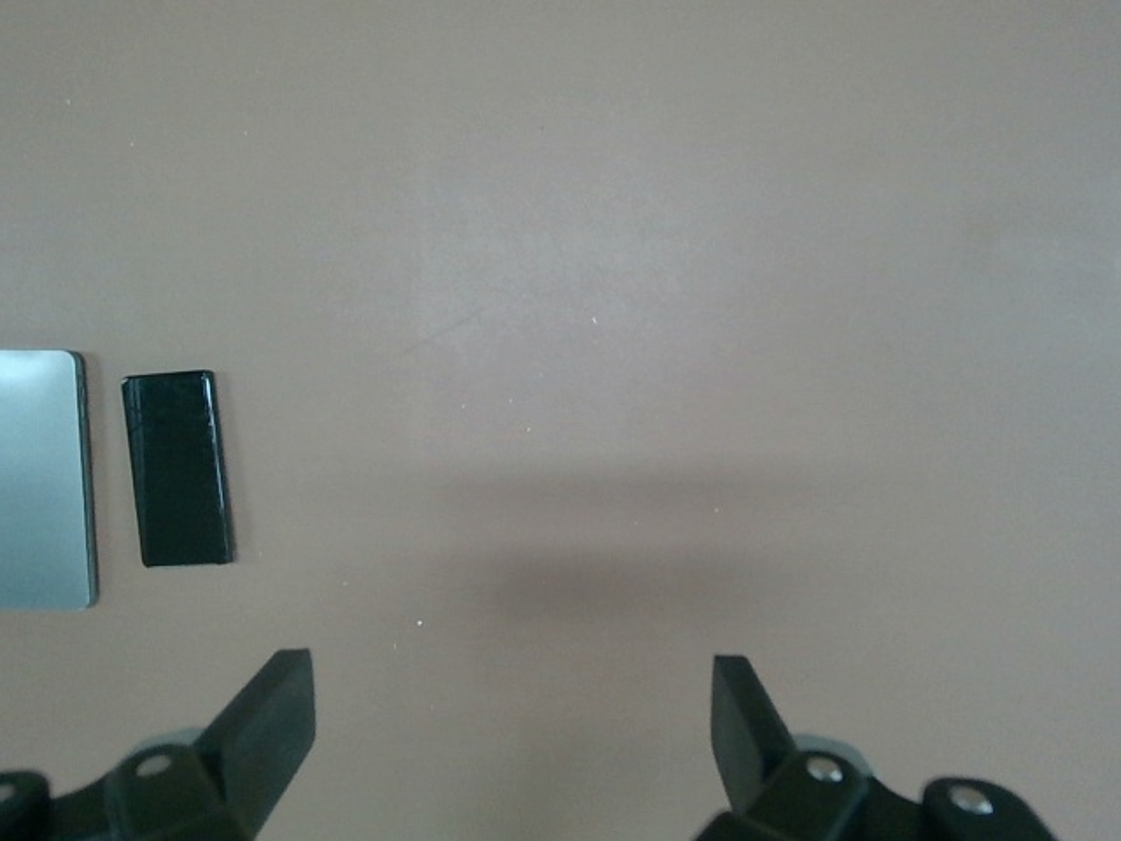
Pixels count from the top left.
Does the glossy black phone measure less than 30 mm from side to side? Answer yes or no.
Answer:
no
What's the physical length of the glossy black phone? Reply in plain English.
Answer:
In real life, the glossy black phone is about 156 mm long.
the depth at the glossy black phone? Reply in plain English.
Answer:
From where the picture was taken, the glossy black phone is about 548 mm away.
